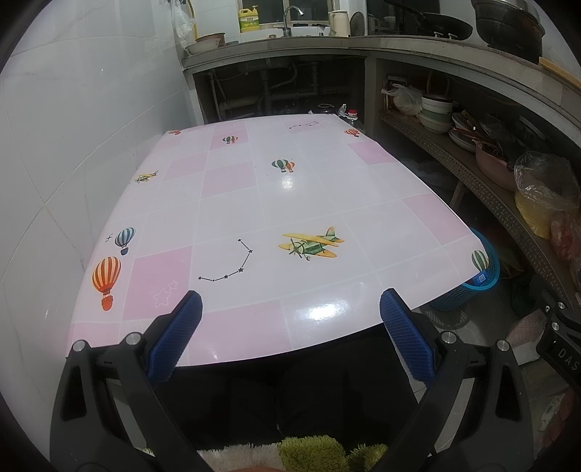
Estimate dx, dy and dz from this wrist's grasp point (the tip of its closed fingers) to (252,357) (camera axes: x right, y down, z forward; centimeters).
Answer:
(-3.3, 7.2, 3.4)

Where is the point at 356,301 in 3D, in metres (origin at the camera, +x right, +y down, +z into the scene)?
(0.059, 0.066, 0.193)

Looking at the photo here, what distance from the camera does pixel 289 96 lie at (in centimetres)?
138.2

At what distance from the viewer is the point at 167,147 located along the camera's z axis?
1.760ft

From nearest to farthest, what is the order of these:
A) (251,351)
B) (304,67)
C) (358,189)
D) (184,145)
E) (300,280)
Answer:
1. (251,351)
2. (300,280)
3. (358,189)
4. (184,145)
5. (304,67)

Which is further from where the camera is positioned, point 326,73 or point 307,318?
point 326,73

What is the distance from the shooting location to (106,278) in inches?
8.93

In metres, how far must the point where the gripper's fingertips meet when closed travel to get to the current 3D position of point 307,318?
0.072

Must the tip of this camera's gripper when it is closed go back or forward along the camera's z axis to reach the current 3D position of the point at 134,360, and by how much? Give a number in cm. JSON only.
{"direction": "back", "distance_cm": 8.0}

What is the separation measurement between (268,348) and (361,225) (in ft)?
0.578

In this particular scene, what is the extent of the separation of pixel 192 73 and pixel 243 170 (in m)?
1.051

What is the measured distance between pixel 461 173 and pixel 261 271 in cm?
75.9

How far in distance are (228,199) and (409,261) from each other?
0.261 meters

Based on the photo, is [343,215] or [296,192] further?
[296,192]

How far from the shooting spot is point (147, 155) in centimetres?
57.5

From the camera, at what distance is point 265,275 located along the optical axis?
0.735 feet

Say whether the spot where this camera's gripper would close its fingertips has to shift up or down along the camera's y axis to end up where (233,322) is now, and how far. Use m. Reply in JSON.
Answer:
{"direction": "down", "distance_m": 0.049}

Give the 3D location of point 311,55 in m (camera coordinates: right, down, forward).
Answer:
(0.120, -1.095, 1.072)

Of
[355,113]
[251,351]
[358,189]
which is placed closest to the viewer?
[251,351]

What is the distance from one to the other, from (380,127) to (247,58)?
83.6 centimetres

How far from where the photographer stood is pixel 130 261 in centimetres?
25.0

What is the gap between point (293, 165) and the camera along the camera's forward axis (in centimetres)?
38.1

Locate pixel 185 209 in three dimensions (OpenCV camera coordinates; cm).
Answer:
(-16.6, -3.3, 31.9)

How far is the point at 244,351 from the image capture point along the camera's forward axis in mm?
168

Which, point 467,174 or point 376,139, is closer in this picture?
point 467,174

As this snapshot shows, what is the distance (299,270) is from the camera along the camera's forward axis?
22.5cm

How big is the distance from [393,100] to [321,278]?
3.681ft
